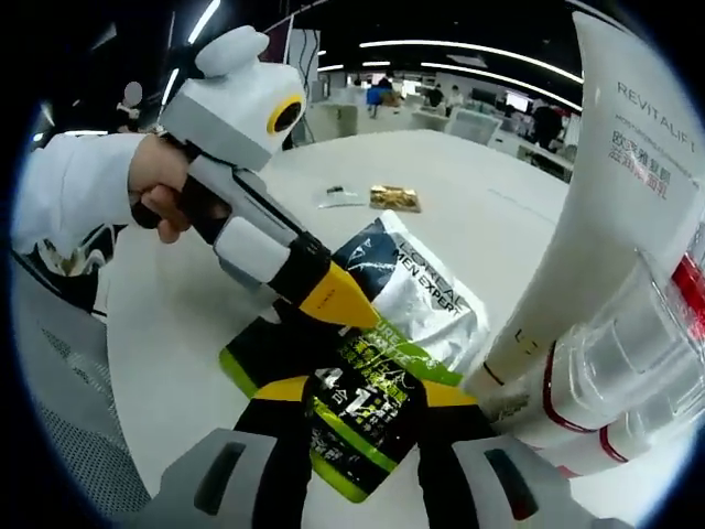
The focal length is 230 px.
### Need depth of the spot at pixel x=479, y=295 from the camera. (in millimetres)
177 mm

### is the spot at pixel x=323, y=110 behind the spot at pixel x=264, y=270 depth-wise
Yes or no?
yes

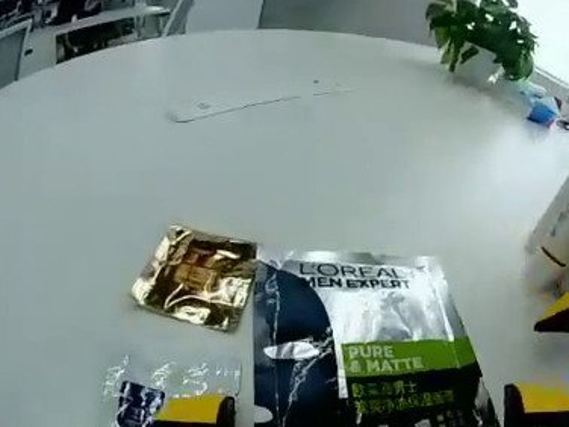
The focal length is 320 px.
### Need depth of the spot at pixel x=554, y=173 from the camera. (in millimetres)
380 mm

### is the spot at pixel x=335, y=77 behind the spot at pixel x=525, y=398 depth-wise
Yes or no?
yes

